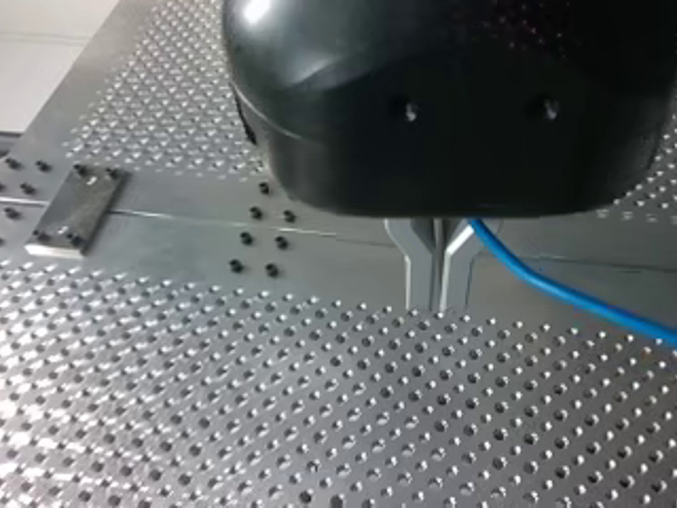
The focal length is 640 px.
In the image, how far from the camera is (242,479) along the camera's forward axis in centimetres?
41.7

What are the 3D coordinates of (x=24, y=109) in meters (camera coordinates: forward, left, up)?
(1.800, 0.834, 0.385)

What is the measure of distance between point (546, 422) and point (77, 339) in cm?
34.7

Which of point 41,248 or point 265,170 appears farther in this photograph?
point 265,170

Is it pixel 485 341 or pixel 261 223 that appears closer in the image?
pixel 485 341

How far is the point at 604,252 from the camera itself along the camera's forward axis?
0.510 metres

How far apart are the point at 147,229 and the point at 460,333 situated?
0.281 meters

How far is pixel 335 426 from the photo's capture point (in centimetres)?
43.9

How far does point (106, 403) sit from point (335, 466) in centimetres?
16.9

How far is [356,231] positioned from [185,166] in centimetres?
18.2

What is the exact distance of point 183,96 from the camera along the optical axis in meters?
0.680

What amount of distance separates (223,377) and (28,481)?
13.7 centimetres

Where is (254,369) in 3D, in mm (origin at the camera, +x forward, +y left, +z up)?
(469, 60, -84)

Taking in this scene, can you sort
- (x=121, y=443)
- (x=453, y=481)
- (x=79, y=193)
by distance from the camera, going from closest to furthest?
(x=453, y=481) < (x=121, y=443) < (x=79, y=193)

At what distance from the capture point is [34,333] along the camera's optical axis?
505 mm

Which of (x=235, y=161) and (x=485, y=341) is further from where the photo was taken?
(x=235, y=161)

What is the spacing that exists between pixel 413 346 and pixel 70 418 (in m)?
0.244

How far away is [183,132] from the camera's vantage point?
64.4 cm

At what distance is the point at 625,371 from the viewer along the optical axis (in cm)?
44.2

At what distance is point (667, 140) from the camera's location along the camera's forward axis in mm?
588

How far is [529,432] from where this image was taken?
0.421 m

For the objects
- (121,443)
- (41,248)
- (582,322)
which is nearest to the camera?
(121,443)

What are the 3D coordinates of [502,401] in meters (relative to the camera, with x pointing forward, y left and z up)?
(0.437, -0.114, -0.102)
